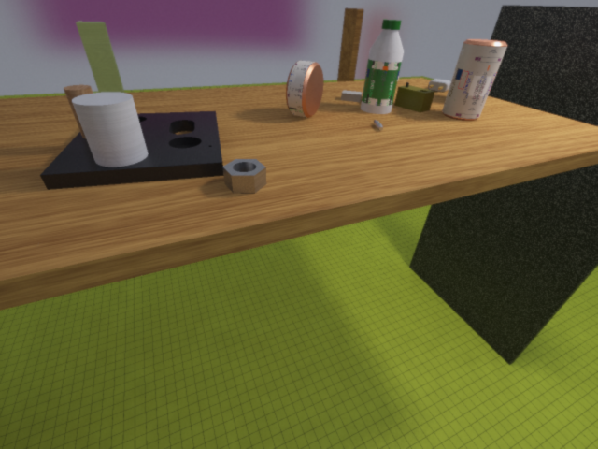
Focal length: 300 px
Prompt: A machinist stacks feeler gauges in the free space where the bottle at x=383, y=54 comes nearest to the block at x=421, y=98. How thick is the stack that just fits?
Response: 0.031 m

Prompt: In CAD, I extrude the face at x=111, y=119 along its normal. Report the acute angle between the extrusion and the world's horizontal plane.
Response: 0°

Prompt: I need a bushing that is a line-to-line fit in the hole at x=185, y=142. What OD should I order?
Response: 0.038 m

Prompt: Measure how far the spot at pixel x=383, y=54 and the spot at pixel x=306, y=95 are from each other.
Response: 0.157 m

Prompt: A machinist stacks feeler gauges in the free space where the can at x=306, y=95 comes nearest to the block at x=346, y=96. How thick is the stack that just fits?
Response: 0.102 m

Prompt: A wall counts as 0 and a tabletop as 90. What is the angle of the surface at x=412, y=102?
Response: 0°

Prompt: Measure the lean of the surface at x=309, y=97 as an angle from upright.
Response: 0°

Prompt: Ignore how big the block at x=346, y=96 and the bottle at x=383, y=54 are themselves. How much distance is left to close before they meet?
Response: 0.026 m

